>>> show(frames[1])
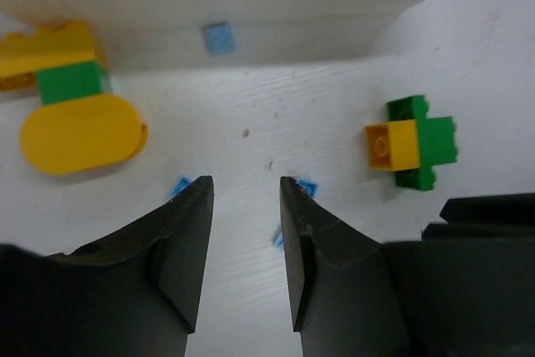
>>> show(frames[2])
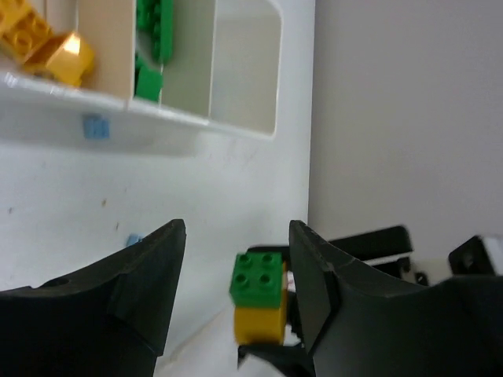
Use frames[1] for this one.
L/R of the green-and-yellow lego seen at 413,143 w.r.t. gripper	right
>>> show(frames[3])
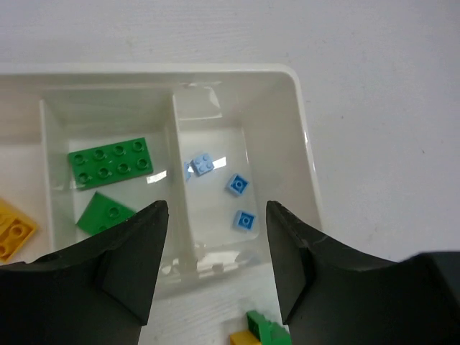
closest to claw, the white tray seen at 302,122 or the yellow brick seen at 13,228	the white tray
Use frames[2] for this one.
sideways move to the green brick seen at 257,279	right 9 mm
